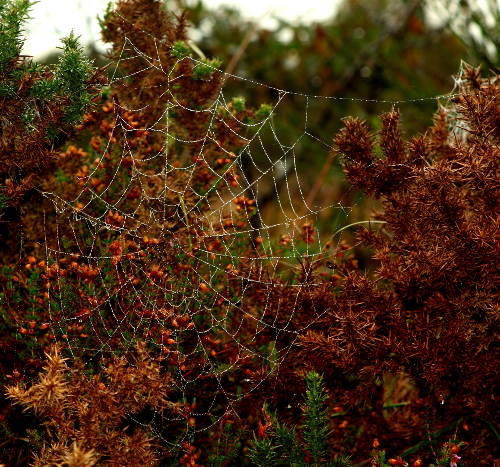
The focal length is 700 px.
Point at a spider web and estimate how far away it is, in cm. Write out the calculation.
Pixel: (186, 247)
Endpoints: (138, 421), (237, 78)
Size in pixels = √((237 - 138)² + (421 - 78)²) = 357 px
True size ≈ 24.0 cm
Depth = focal length · true size / size in pixels = 700 · 24.0 / 357 = 47.1 cm
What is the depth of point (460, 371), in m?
0.413
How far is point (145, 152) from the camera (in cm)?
49.3
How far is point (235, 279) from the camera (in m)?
0.471
